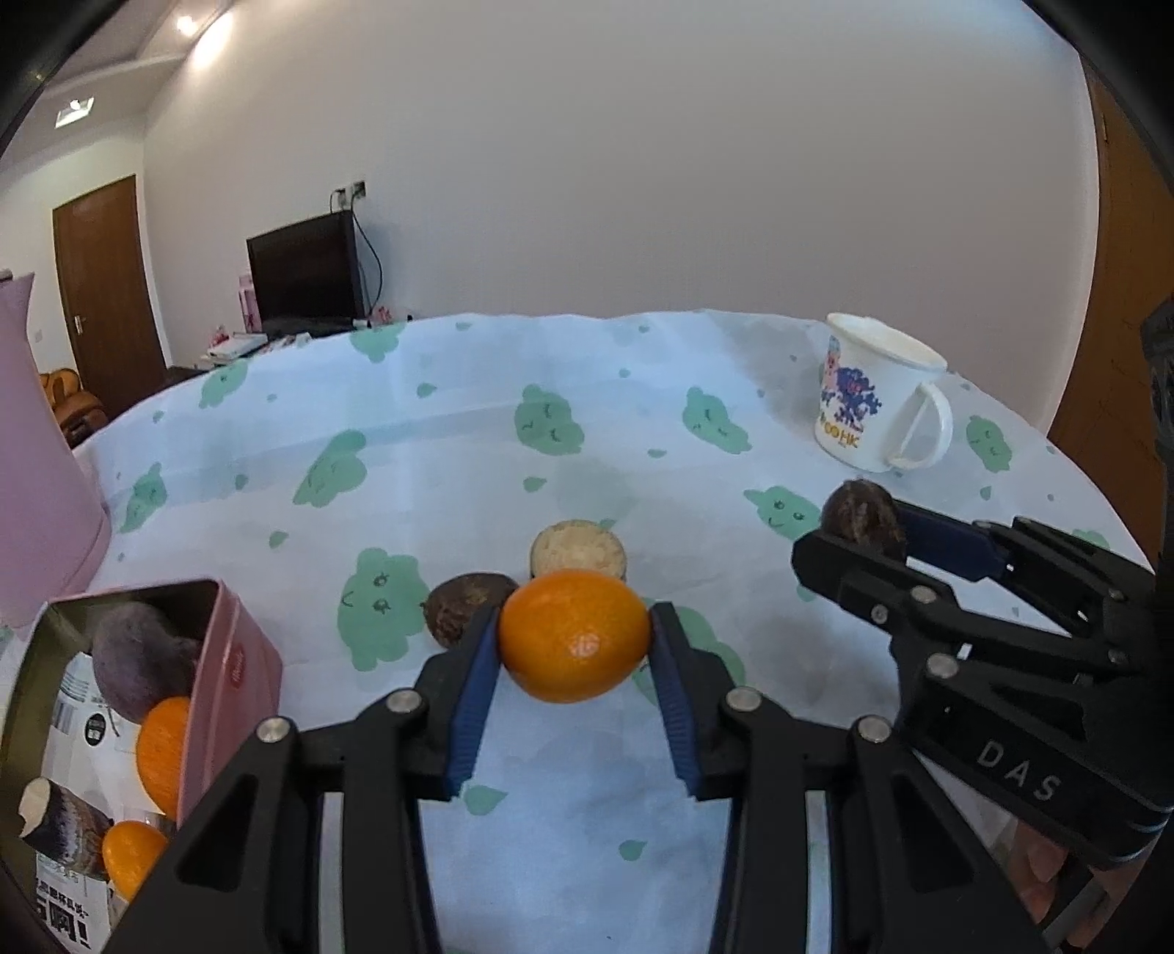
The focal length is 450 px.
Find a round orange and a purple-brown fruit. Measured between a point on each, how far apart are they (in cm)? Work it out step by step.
Round orange: pixel (572, 634), depth: about 10.1 cm
Purple-brown fruit: pixel (858, 511), depth: about 11.7 cm
Offset in the image plane: about 9.1 cm
Depth offset = 11.7 - 10.1 = 1.6 cm
Distance = sqrt(offset in the image plane^2 + depth offset^2) = sqrt(9.1^2 + 1.6^2) = 9.2 cm
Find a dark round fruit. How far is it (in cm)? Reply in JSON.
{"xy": [458, 597], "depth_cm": 16.1}
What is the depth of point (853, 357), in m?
0.246
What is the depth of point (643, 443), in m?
0.296
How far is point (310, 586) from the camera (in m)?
0.186
